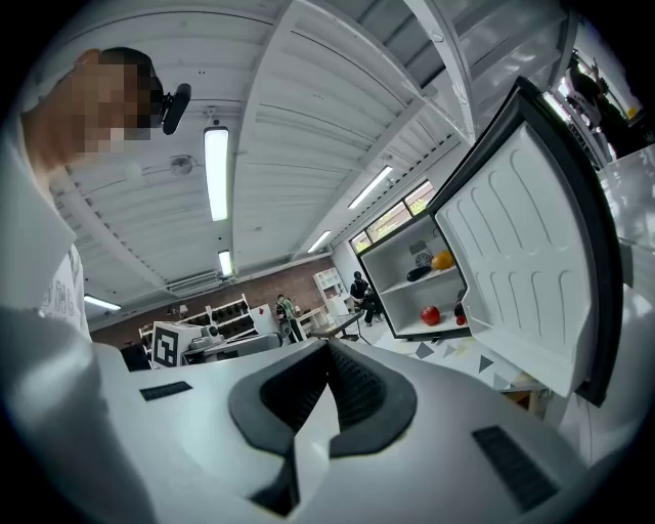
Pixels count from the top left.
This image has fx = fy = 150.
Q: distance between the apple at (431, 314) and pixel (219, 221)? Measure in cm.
That's roughly 291.6 cm.
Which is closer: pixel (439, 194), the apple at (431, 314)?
Pixel (439, 194), it seems.
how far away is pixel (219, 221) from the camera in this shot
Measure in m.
I'd estimate 2.212 m.
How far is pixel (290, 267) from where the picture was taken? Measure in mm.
Approximately 4832 mm.
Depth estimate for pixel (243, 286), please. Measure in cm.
Roughly 405.9 cm.
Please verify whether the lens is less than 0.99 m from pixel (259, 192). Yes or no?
no
